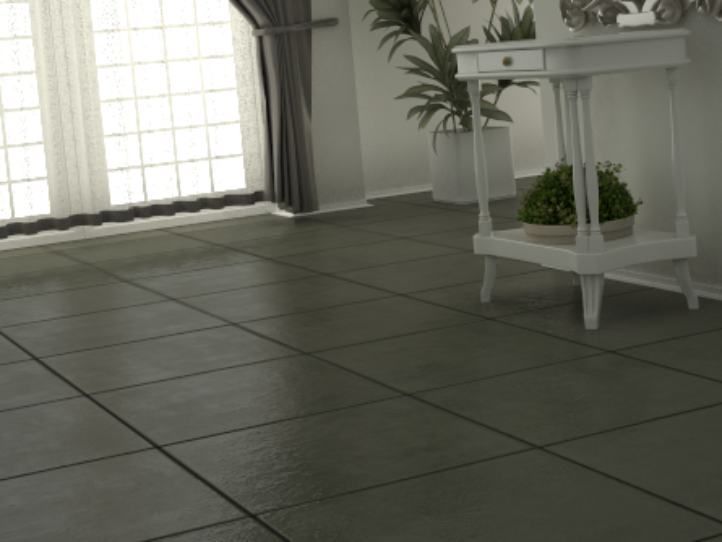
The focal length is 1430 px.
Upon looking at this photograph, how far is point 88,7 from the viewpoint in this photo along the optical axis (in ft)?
21.8

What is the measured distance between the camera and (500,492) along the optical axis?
266 centimetres

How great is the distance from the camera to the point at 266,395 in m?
3.56

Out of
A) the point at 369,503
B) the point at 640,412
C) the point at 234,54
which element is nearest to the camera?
the point at 369,503

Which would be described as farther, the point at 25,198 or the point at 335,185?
the point at 335,185

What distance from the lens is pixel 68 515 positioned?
109 inches

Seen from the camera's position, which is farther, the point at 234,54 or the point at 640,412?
the point at 234,54

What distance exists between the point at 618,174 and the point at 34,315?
2.05m

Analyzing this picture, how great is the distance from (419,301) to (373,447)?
1620 mm

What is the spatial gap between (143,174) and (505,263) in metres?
2.26

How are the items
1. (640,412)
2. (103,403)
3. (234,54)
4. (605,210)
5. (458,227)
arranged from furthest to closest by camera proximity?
1. (234,54)
2. (458,227)
3. (605,210)
4. (103,403)
5. (640,412)

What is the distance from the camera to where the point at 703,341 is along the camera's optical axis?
369cm

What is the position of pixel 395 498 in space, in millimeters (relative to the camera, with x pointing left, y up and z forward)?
(-64, -418, 2680)

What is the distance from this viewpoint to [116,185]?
6.72 m

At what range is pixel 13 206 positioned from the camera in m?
6.61

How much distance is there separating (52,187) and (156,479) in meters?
3.91

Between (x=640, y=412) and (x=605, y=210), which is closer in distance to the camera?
(x=640, y=412)

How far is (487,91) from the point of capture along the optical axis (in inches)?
271

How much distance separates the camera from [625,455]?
2806 mm

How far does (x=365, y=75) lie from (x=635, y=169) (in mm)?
3303

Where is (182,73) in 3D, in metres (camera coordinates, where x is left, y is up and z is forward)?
(0.85, 0.94, 6.80)

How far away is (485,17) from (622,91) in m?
3.49

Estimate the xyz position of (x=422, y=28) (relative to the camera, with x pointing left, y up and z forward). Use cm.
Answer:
(-34, 132, 774)
